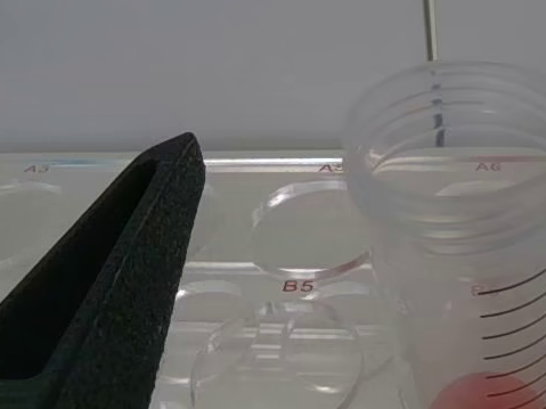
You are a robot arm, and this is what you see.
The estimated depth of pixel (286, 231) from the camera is 28.9 centimeters.
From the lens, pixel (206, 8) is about 27.9 centimeters away.
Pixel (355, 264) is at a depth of 27.3 centimeters.
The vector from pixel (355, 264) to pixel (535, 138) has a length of 8.9 centimeters.
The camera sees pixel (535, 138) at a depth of 28.1 centimeters.
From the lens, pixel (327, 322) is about 26.3 centimeters away.
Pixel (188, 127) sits 31.8 centimeters from the camera.
